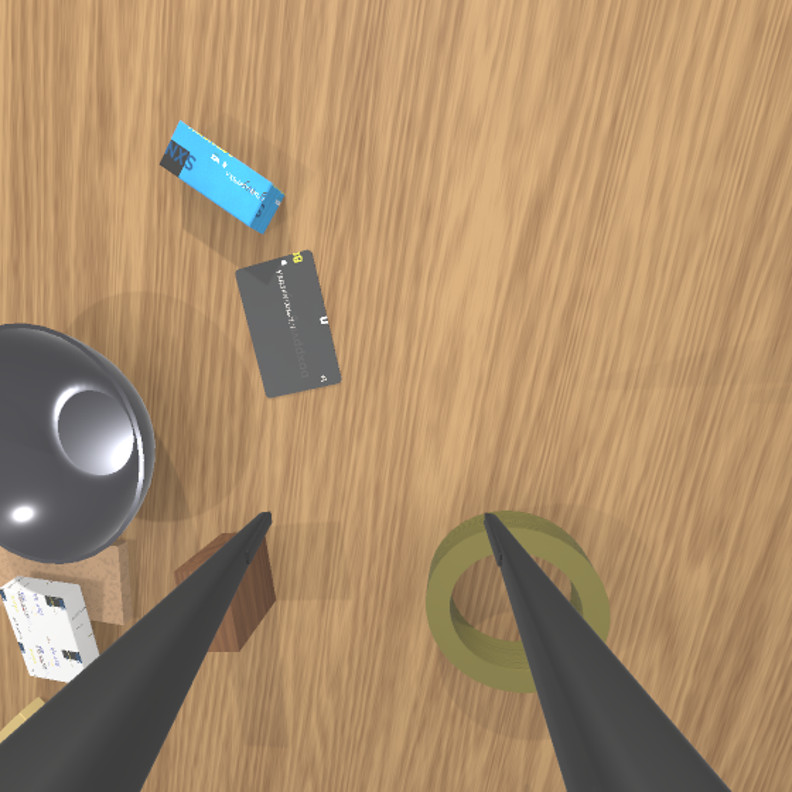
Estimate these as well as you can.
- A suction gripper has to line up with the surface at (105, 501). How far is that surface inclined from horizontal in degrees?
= 38
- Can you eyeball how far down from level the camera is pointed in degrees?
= 78
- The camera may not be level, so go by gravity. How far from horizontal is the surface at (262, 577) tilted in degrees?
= 90
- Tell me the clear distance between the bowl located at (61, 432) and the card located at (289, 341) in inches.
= 2.8
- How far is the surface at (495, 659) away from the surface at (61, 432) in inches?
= 13.4
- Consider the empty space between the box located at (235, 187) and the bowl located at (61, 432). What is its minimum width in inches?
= 4.4
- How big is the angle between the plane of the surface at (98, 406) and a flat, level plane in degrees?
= 0
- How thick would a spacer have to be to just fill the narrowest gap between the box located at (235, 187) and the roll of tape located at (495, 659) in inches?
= 8.8
